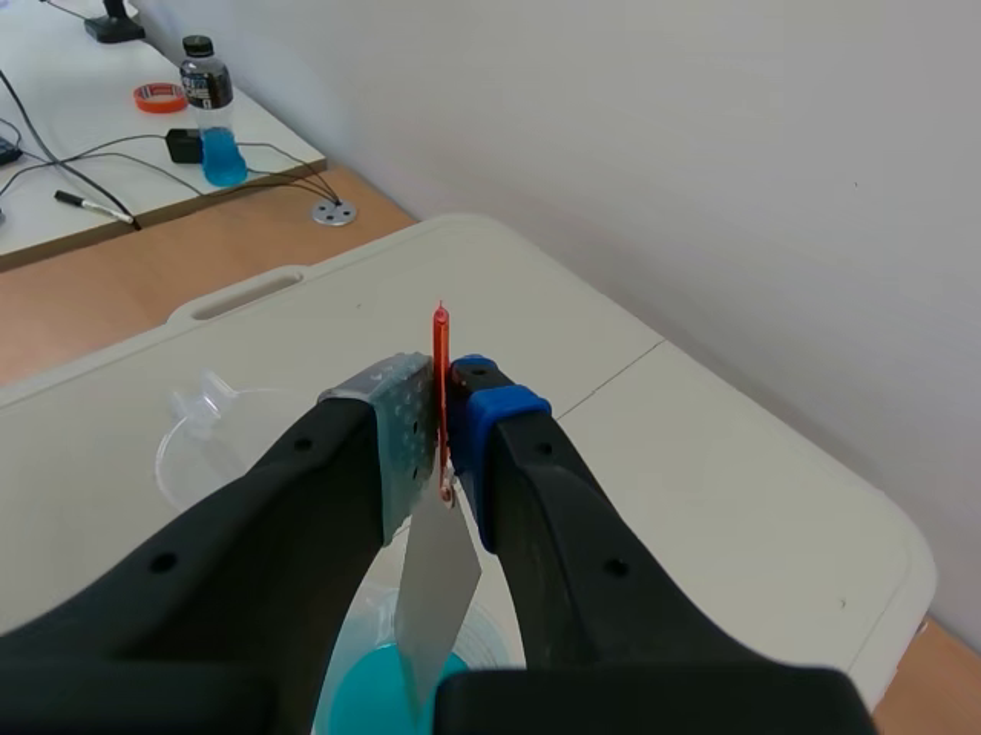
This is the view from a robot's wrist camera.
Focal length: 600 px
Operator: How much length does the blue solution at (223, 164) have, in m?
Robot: 0.094
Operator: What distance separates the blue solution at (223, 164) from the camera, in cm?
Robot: 98.9
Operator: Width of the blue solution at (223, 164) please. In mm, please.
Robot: 59
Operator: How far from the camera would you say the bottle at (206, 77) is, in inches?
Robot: 34.3
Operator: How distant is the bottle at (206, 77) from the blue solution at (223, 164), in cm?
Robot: 15.0
